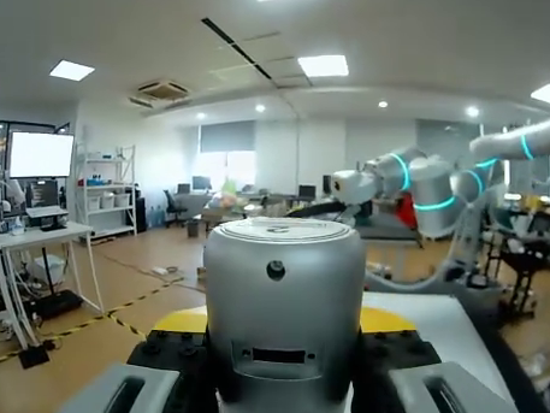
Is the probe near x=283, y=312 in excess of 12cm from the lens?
no
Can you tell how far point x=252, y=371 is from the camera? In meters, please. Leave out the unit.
0.068
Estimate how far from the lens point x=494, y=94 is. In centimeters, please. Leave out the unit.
265.2
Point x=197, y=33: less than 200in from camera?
yes
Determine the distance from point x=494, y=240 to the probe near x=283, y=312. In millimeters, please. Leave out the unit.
2938
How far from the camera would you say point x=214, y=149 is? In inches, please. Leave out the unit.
209.8
